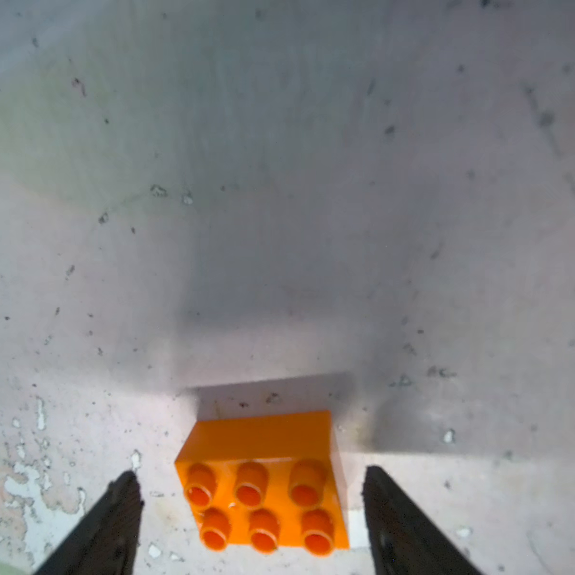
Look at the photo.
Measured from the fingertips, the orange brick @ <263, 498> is 0.4 inches away.
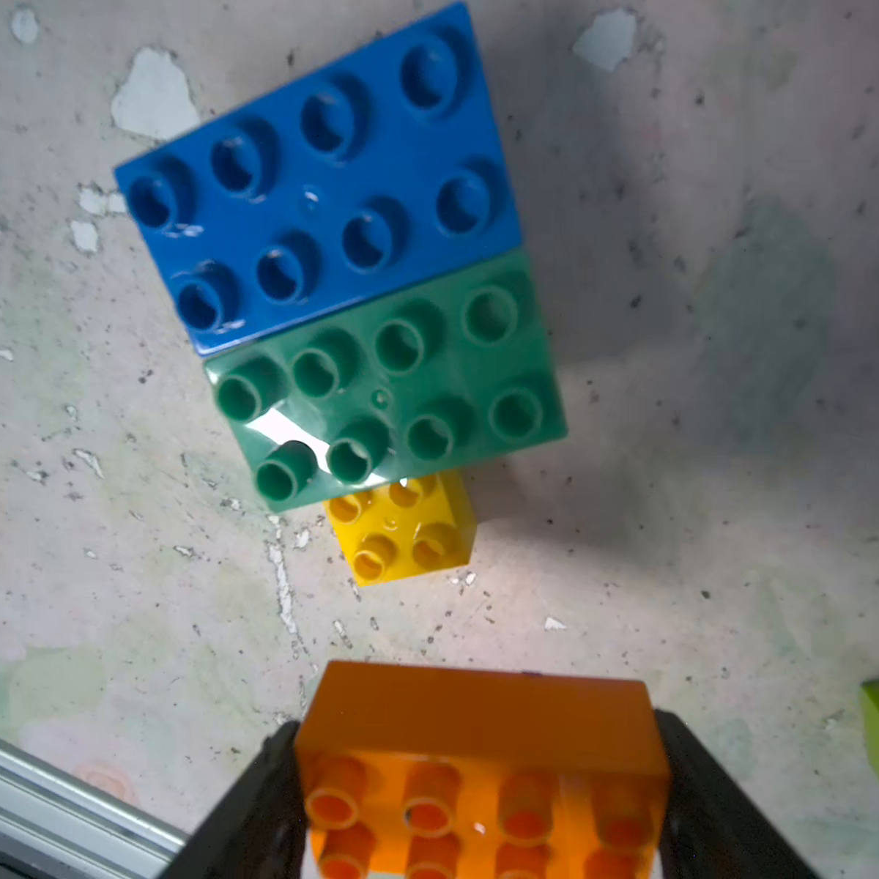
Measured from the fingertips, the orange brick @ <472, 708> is 0.5 inches away.
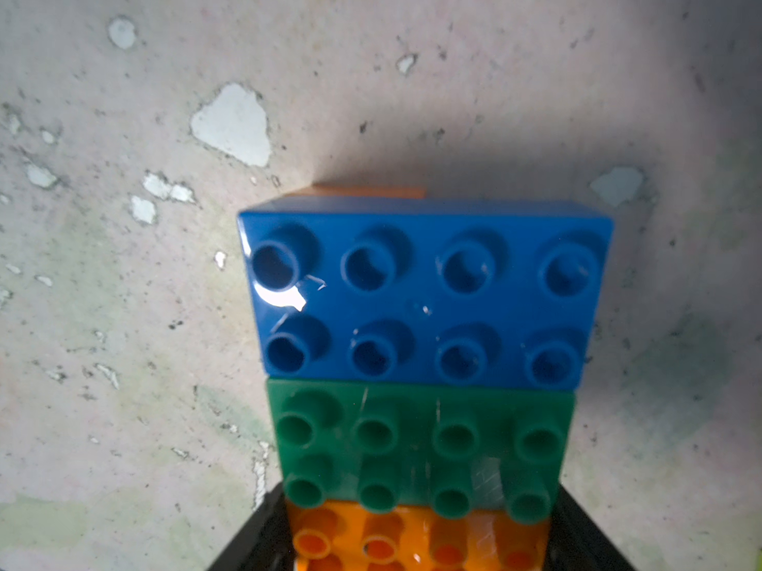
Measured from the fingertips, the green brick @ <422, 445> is 1.1 inches away.
